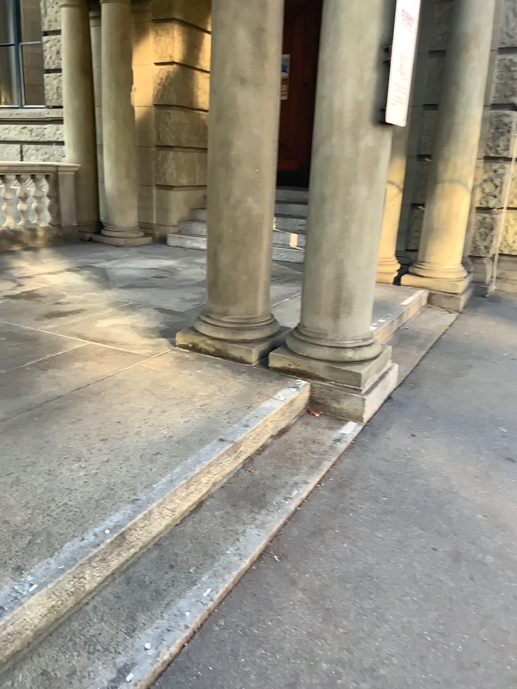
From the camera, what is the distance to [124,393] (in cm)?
292

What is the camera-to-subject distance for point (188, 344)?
3.55 m

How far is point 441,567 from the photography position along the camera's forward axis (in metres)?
2.10

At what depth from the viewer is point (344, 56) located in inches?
113

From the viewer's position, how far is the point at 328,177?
3.06m

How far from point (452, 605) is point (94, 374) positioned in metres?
2.09

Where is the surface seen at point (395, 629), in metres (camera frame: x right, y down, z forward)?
(0.44, 0.92, 1.81)

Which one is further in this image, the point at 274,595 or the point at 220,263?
the point at 220,263

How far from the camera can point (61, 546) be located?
1785 millimetres

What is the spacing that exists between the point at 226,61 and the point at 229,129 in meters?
0.35

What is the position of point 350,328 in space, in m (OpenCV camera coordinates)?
(0.53, -0.05, 3.26)

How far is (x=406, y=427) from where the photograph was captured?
10.3 feet

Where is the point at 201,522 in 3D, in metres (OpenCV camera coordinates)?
(-0.21, 0.71, 2.19)

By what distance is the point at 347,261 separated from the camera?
3146mm

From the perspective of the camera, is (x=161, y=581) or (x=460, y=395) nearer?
(x=161, y=581)

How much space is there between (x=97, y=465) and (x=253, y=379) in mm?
1175

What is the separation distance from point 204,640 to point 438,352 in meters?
3.12

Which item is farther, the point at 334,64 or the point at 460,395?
the point at 460,395

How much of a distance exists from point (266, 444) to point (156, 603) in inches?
44.4

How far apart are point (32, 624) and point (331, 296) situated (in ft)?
7.17

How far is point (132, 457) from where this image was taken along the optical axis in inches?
91.2

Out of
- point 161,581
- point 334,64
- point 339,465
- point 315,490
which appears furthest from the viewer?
point 334,64

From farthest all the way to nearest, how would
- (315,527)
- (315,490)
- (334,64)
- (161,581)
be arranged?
1. (334,64)
2. (315,490)
3. (315,527)
4. (161,581)
